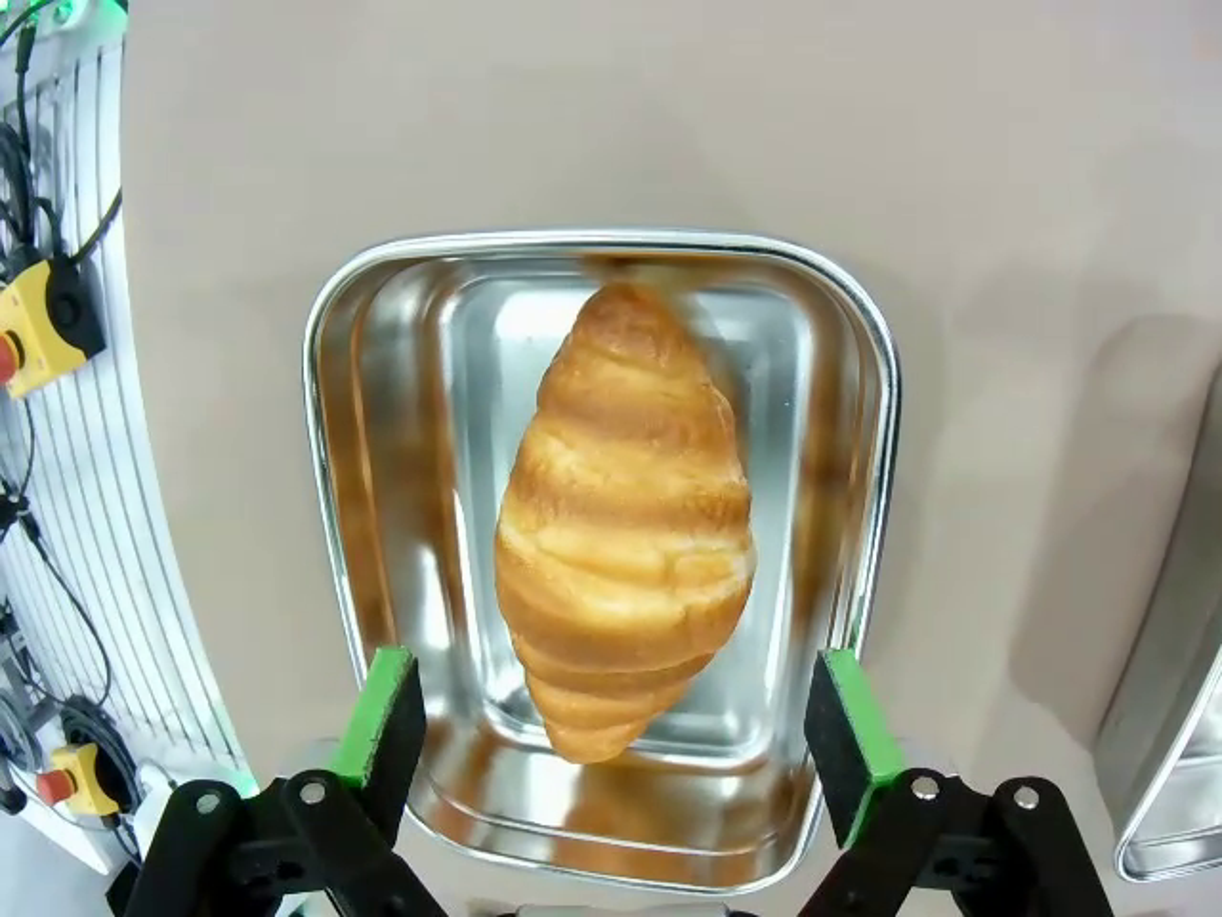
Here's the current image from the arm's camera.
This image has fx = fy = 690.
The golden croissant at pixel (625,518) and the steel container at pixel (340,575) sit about 2.9 inches from each other.
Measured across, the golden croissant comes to 2.5 inches.
